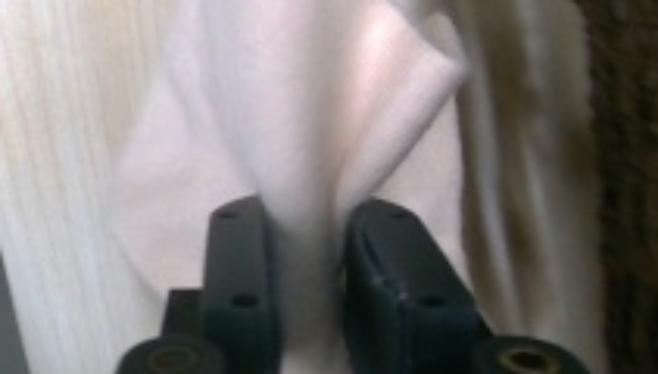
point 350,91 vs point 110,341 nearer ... point 350,91
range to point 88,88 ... 16.9 cm
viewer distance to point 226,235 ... 10.0 cm
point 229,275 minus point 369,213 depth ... -2.2 cm
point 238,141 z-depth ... 13.3 cm
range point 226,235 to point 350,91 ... 3.1 cm
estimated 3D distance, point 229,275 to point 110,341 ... 10.6 cm
